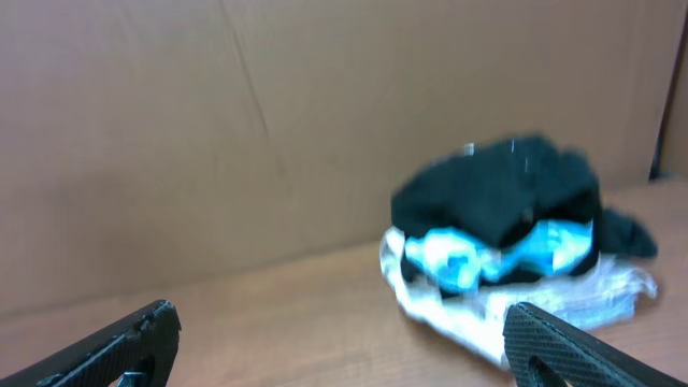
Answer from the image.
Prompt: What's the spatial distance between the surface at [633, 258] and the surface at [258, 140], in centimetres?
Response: Best guess: 53.3 cm.

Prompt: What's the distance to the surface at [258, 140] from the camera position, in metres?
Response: Roughly 0.581 m.

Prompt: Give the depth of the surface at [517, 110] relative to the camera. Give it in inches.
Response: It's roughly 22.5 in from the lens.

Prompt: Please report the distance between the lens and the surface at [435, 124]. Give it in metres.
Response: Approximately 0.578 m.

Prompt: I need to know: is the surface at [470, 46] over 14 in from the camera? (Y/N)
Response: Y

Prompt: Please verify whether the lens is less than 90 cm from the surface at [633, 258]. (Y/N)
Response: Y

